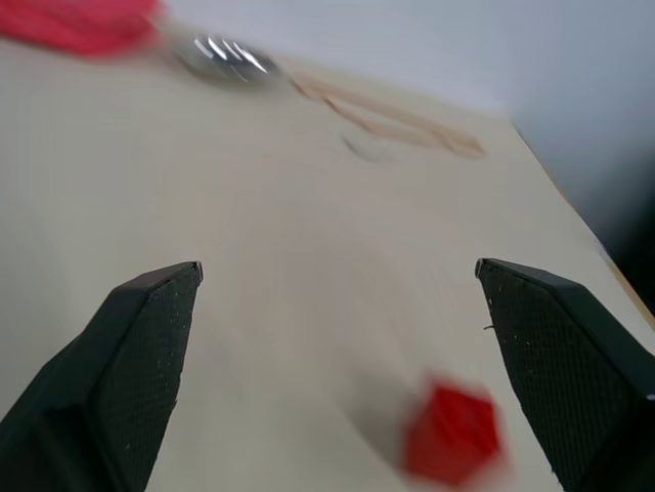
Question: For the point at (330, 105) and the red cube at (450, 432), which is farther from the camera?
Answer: Looks like the point at (330, 105).

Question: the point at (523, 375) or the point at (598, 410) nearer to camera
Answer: I'd say the point at (598, 410).

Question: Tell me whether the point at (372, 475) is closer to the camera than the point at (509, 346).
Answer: No

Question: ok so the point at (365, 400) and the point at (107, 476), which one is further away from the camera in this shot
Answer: That would be the point at (365, 400).

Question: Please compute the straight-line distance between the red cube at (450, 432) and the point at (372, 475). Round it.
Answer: 4 cm

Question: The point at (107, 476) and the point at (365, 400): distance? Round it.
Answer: Around 15 cm.

